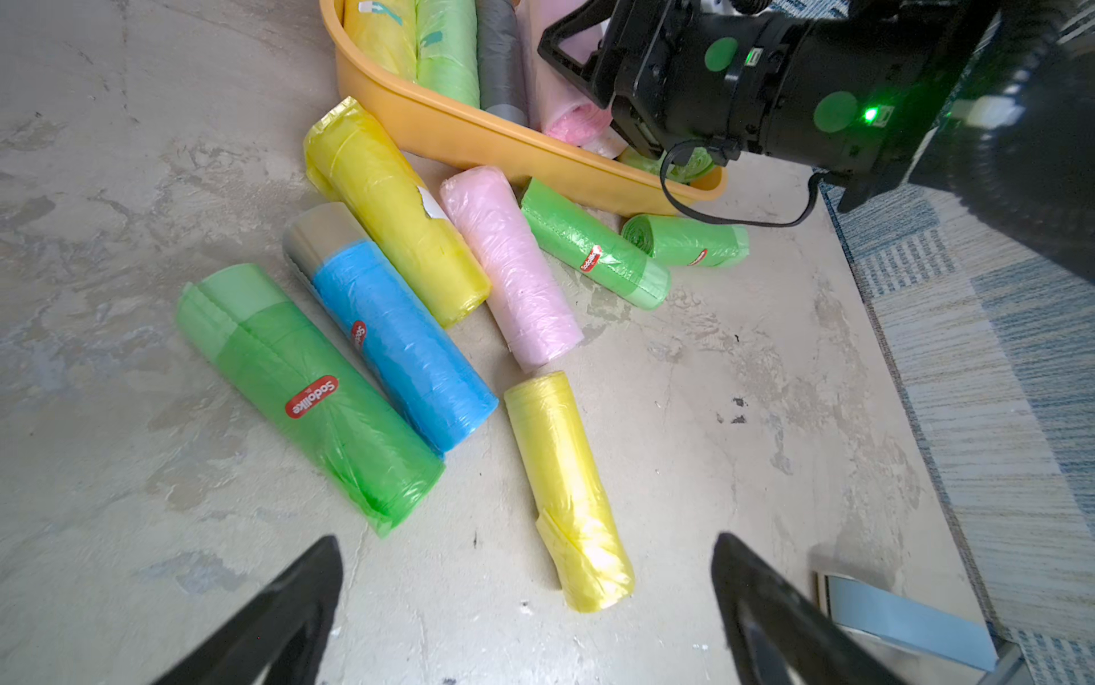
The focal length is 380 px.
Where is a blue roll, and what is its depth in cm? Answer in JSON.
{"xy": [402, 349], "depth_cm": 21.1}
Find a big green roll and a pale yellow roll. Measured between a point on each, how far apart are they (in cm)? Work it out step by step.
Big green roll: at (308, 391), depth ≈ 18.5 cm
Pale yellow roll: at (568, 492), depth ≈ 23.1 cm
Difference across the image ≈ 14.5 cm
Depth difference = 23.1 − 18.5 = 4.6 cm
Total distance = √(difference across the image² + depth difference²) = √(14.5² + 4.6²) = 15.2 cm
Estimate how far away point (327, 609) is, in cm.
8.8
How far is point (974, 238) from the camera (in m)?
0.517
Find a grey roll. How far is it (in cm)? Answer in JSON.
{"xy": [501, 52], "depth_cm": 29.9}
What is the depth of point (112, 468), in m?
0.173
